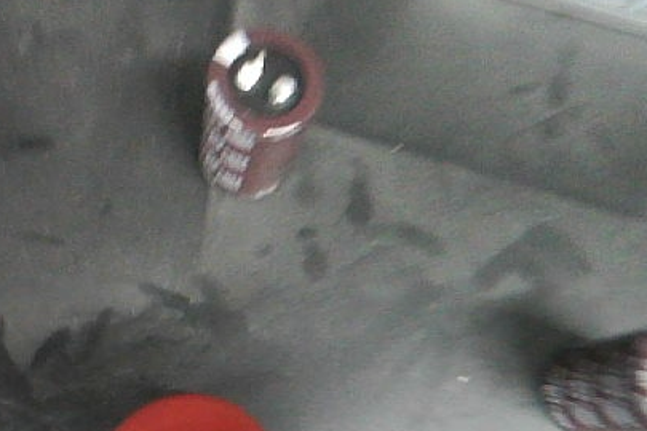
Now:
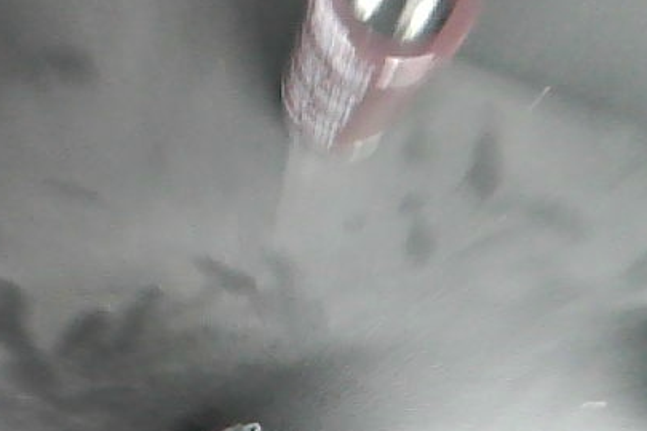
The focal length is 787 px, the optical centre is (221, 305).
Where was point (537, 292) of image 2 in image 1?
[408, 295]
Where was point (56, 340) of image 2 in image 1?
[32, 356]
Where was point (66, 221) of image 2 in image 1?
[36, 262]
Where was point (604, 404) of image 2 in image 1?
[470, 378]
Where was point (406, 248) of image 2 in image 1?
[305, 267]
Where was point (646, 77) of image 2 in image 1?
[475, 132]
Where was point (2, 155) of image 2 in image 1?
out of view
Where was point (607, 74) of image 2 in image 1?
[446, 131]
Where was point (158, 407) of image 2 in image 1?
[117, 403]
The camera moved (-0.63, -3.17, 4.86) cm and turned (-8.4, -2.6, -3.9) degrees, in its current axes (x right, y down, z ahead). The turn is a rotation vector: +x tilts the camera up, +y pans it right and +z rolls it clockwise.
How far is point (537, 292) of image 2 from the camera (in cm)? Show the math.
Same point in image 1: (408, 295)
Lens distortion: small
With the camera's turn undone = (408, 295) rotated by (8.4, 2.6, 3.9) degrees = (453, 192)
Shift in y = 192 − 292 = -100 px
Pixels from centre = 192 − 305 = -113 px
Depth = (focal length × move down − pixels from centre × move ahead) ÷ shift = (787 × (-3.17) − (-113) × 4.86) ÷ (-100) = (-2494.79 − (-549.18)) ÷ (-100) = -1945.61 ÷ (-100) = 19.5 cm
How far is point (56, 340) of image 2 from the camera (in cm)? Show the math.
Same point in image 1: (32, 356)
Lens distortion: small
With the camera's turn undone = (32, 356) rotated by (8.4, 2.6, 3.9) degrees = (70, 229)
Shift in y = 229 − 340 = -111 px
Pixels from centre = 229 − 305 = -76 px
Depth = (focal length × move down − pixels from centre × move ahead) ÷ shift = (787 × (-3.17) − (-76) × 4.86) ÷ (-111) = (-2494.79 − (-369.36)) ÷ (-111) = -2125.43 ÷ (-111) = 19.1 cm
